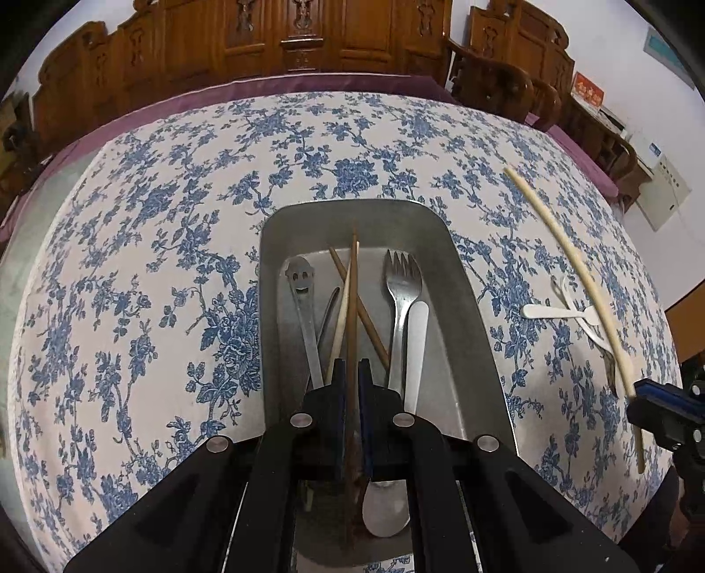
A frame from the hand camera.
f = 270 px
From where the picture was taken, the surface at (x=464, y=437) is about 159 mm away.
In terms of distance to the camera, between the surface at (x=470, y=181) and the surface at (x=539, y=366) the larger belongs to the surface at (x=470, y=181).
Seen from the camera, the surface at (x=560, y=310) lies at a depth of 210 mm.
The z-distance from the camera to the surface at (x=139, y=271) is 193 mm.
